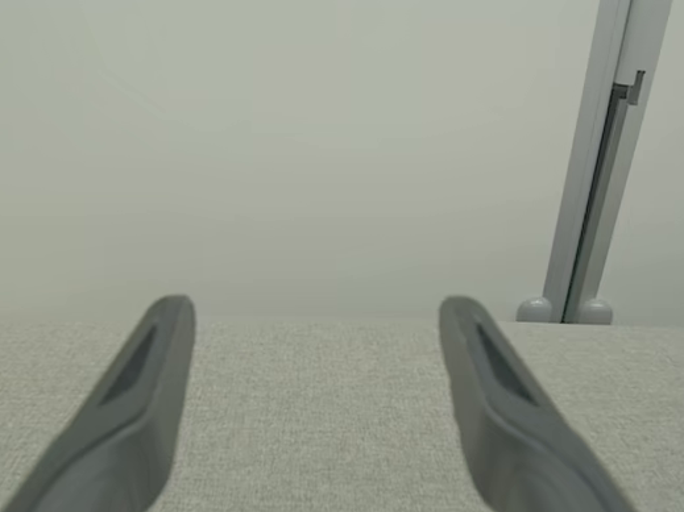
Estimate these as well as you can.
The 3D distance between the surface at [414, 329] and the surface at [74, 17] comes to 472 millimeters.
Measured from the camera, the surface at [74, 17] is 645 millimeters away.
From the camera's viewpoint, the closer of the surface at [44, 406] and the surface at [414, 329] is the surface at [44, 406].
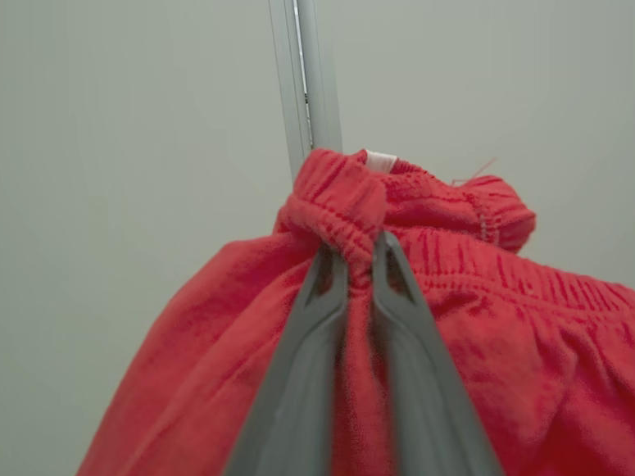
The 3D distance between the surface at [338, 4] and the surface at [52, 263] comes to 438 millimeters.
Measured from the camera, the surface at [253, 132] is 482 millimeters away.
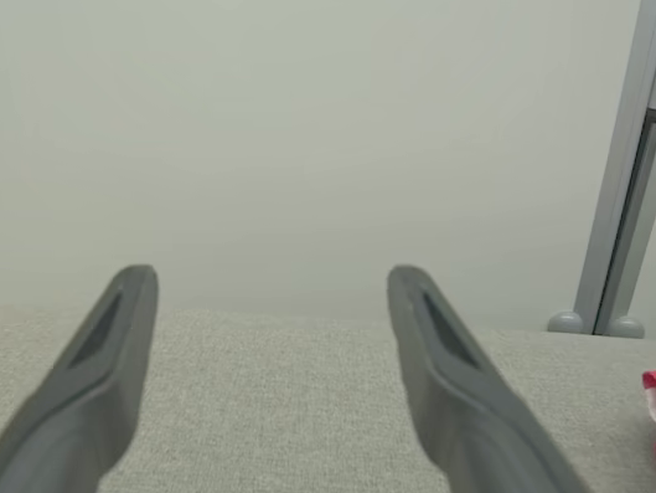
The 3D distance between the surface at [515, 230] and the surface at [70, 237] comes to 558 millimeters.
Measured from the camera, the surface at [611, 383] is 396 millimeters away.
